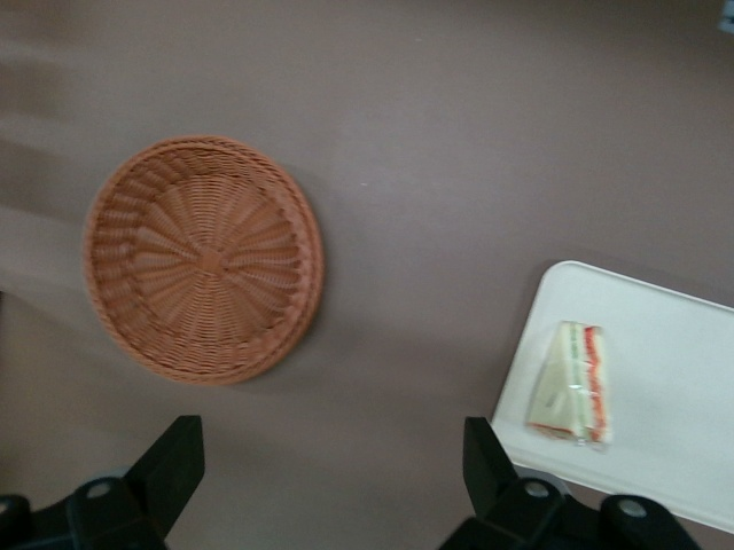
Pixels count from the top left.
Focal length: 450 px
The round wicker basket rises 5.7 cm from the table.
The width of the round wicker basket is 28.9 cm.
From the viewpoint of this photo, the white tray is 54.0 cm away.
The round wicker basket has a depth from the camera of 56.0 cm.
